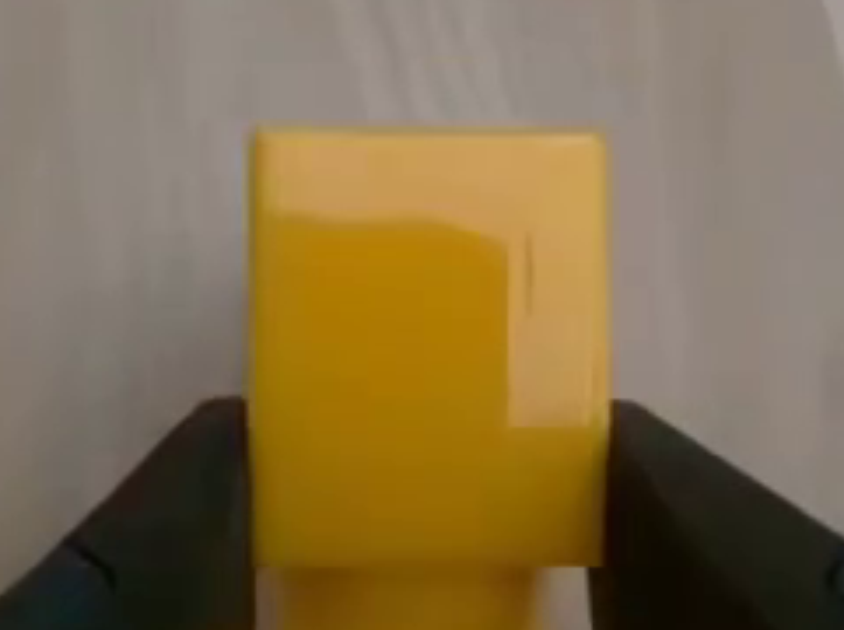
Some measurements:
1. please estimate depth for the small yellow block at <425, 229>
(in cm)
about 9.7 cm
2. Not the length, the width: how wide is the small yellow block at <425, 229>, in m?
about 0.030 m
